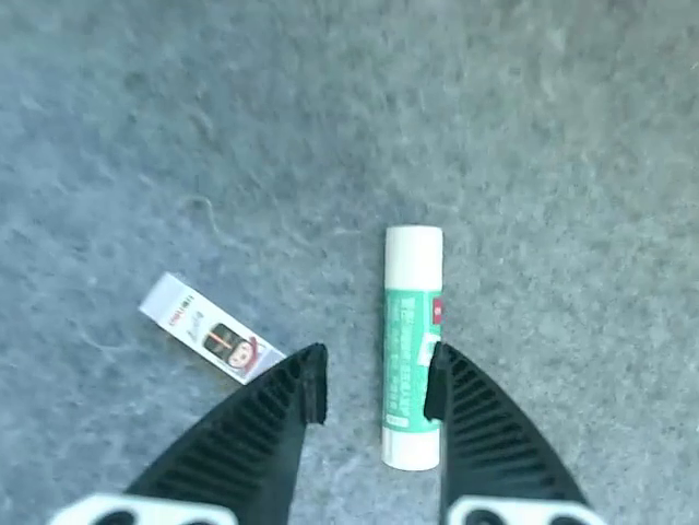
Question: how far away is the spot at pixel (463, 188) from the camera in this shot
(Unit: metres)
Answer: 0.187 metres.

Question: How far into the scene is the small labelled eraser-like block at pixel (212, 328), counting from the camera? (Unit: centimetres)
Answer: 16.2 centimetres.

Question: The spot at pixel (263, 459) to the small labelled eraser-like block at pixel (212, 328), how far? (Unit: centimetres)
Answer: 8.2 centimetres.

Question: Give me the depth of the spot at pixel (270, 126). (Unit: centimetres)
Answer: 18.4 centimetres.

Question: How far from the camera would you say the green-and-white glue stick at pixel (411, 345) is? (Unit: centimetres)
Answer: 17.1 centimetres.

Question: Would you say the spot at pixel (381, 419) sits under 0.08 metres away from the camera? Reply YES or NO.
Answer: NO.

